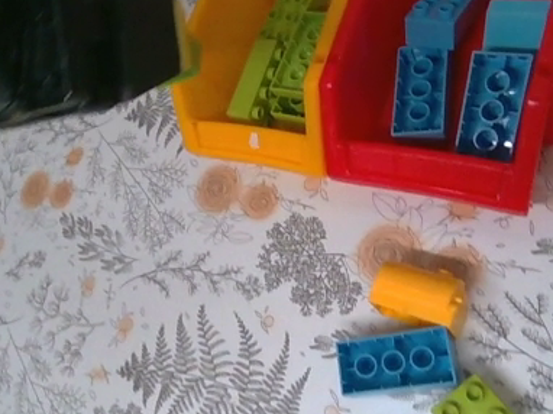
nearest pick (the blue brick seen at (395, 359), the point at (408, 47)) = The blue brick seen at (395, 359)
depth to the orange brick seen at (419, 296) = 316 millimeters
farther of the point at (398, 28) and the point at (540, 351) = The point at (398, 28)
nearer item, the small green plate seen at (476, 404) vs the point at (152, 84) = The point at (152, 84)
